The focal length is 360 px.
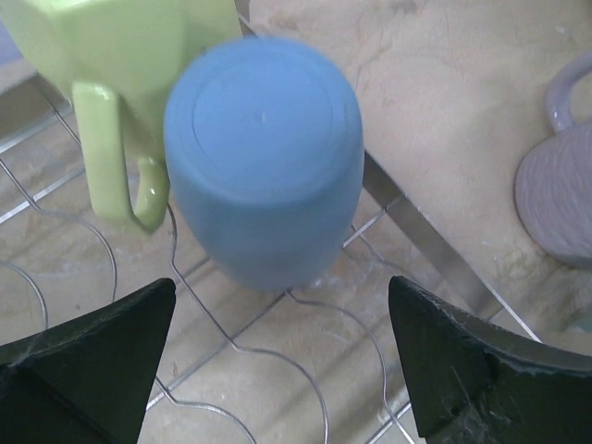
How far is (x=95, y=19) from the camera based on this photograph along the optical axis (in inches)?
3.89

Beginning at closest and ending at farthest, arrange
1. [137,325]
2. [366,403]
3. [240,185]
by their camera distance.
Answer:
[240,185] < [137,325] < [366,403]

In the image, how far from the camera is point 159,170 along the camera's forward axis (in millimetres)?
172

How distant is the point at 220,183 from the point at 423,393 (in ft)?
0.28

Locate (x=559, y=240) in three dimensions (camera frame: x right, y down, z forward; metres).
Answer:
(0.170, 0.010, 0.234)

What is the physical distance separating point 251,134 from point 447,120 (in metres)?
0.23

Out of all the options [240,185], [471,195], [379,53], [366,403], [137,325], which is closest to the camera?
[240,185]

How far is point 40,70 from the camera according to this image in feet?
0.39

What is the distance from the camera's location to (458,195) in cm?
26.0

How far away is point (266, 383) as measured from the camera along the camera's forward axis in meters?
0.22

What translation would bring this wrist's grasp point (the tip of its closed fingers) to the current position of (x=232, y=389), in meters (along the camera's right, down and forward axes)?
(-0.033, 0.076, 0.070)

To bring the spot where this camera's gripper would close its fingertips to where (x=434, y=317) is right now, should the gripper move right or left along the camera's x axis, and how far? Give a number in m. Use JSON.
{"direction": "right", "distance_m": 0.046}

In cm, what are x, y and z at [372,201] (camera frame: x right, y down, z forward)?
(5.1, -1.7, 25.4)

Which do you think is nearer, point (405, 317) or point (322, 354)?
point (405, 317)

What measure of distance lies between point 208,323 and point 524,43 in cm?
33.4

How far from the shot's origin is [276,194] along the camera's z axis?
9.0cm

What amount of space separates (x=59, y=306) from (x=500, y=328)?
0.794ft

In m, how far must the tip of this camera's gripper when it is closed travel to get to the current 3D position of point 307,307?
0.09

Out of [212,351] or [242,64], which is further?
[212,351]

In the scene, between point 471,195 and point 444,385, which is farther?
point 471,195

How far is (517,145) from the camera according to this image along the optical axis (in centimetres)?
27.4

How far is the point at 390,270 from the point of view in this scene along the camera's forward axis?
0.24m

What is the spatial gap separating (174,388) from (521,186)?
0.879 feet

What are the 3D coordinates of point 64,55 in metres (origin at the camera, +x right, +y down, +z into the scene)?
(-0.071, -0.051, 0.107)

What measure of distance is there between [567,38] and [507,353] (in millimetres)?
349

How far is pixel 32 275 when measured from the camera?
8.90 inches

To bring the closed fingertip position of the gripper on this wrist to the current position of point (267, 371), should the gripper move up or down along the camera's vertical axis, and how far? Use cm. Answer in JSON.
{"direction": "down", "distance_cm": 6.6}
